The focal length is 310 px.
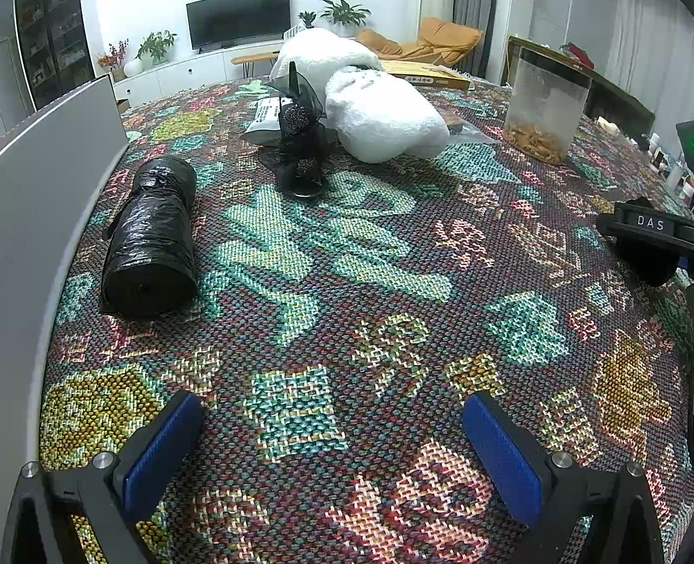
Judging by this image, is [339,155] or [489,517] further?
[339,155]

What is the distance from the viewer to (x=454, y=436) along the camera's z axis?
3.94 inches

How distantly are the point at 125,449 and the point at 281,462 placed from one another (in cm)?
5.4

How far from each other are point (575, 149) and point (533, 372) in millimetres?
408

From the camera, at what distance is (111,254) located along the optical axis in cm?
11.0

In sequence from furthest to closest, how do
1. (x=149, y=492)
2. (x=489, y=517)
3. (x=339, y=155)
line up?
(x=339, y=155) → (x=489, y=517) → (x=149, y=492)

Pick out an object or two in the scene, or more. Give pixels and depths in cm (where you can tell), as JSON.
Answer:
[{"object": "black bow-like ornament", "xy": [299, 146], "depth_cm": 17.5}, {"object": "black plastic roll", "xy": [151, 246], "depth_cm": 11.3}, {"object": "grey upright panel", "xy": [1, 241]}]

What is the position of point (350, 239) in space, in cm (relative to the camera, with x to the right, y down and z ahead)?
(0.2, -2.3, 16.6)

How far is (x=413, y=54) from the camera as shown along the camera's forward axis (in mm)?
1498

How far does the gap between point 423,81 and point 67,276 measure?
1.724ft

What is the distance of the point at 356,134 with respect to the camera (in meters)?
0.185

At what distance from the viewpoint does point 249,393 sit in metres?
0.109

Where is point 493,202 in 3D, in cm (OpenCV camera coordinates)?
(10.6, -5.8, 20.1)

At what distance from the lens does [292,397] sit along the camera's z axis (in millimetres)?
108

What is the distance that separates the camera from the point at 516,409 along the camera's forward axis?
107mm

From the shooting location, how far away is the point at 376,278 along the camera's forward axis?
149 millimetres

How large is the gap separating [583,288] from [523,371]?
0.286 ft

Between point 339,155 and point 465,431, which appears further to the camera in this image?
point 339,155
